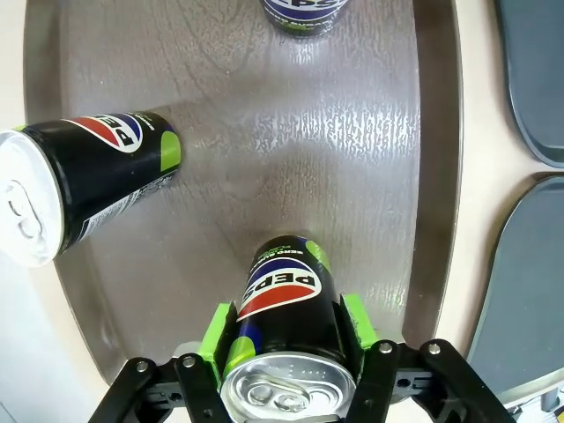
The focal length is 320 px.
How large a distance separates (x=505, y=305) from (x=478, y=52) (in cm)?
21.1

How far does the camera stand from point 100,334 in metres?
0.240

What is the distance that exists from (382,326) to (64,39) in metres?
0.331

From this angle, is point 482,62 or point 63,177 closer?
point 63,177

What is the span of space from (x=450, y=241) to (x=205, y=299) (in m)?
0.179

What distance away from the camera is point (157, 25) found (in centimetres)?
16.1

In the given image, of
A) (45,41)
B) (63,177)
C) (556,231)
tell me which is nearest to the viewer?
(63,177)

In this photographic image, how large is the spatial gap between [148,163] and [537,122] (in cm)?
26.1

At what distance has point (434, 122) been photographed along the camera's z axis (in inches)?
6.87

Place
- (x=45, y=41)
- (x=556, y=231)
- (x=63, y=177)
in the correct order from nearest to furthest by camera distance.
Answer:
(x=63, y=177)
(x=45, y=41)
(x=556, y=231)

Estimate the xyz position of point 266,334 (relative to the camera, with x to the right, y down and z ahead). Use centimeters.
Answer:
(-0.8, 3.7, 10.5)

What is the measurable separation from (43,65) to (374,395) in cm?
26.9

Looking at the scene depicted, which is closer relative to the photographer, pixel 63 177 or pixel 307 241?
pixel 63 177

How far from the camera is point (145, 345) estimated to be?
0.254 metres

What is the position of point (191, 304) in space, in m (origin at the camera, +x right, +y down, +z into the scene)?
(-0.075, 0.060, 0.235)

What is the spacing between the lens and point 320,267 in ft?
0.547

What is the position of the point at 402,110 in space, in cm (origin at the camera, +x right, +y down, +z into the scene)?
(7.1, -7.3, 18.0)

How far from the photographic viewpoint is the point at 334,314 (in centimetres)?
12.7

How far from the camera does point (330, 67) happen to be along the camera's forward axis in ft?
0.565

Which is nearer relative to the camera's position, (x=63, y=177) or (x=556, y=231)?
(x=63, y=177)

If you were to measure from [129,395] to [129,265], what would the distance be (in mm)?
164

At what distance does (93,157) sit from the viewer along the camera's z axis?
0.338ft

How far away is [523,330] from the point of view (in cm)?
24.8
